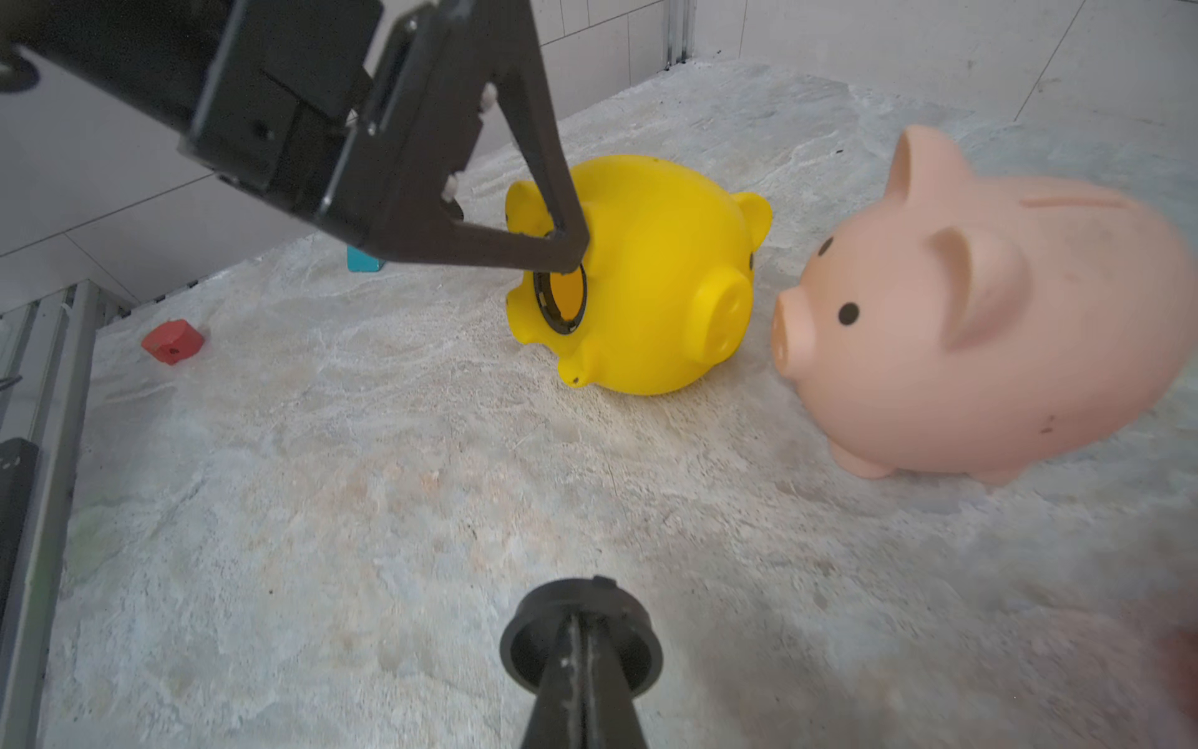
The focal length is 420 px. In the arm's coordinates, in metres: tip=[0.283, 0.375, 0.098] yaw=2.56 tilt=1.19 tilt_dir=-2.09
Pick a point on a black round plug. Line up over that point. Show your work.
Black round plug: at (525, 638)
Going straight down, the gripper lands at: (612, 700)
Offset right in the picture ≈ -0.013 m
Offset up in the picture ≈ 0.000 m
Picture right, in the arm's axes = (cos(yaw), sin(yaw)) = (cos(2.56), sin(2.56)) = (-0.836, 0.549)
Picture up, in the arm's axes = (-sin(yaw), cos(yaw)) = (-0.549, -0.836)
Move = offset right * picture right + offset up * picture up = -0.013 * (-0.836, 0.549) + 0.000 * (-0.549, -0.836) = (0.011, -0.007) m
New position = tip + move = (0.283, 0.375) + (0.011, -0.007) = (0.294, 0.368) m
Length of the move = sqrt(0.011^2 + (-0.007)^2) = 0.013 m
Lined up already (within 0.02 m)? 0.013 < 0.02, so yes
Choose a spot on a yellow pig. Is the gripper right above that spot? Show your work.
Yellow pig: at (656, 278)
Going straight down, the gripper lands at: (612, 700)
Offset right in the picture ≈ 0.029 m
Offset up in the picture ≈ 0.121 m
Picture right, in the arm's axes = (cos(yaw), sin(yaw)) = (cos(2.56), sin(2.56)) = (-0.836, 0.549)
Picture up, in the arm's axes = (-sin(yaw), cos(yaw)) = (-0.549, -0.836)
Move = offset right * picture right + offset up * picture up = 0.029 * (-0.836, 0.549) + 0.121 * (-0.549, -0.836) = (-0.091, -0.085) m
New position = tip + move = (0.283, 0.375) + (-0.091, -0.085) = (0.192, 0.290) m
Length of the move = sqrt((-0.091)^2 + (-0.085)^2) = 0.125 m
Lined up (within 0.02 m)? 0.125 >= 0.02, so no
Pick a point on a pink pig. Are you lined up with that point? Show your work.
Pink pig: at (973, 337)
Going straight down, the gripper lands at: (612, 700)
Offset right in the picture ≈ 0.116 m
Offset up in the picture ≈ 0.071 m
Picture right, in the arm's axes = (cos(yaw), sin(yaw)) = (cos(2.56), sin(2.56)) = (-0.836, 0.549)
Picture up, in the arm's axes = (-sin(yaw), cos(yaw)) = (-0.549, -0.836)
Move = offset right * picture right + offset up * picture up = 0.116 * (-0.836, 0.549) + 0.071 * (-0.549, -0.836) = (-0.136, 0.004) m
New position = tip + move = (0.283, 0.375) + (-0.136, 0.004) = (0.147, 0.379) m
Length of the move = sqrt((-0.136)^2 + 0.004^2) = 0.136 m
Lined up (within 0.02 m)? 0.136 >= 0.02, so no
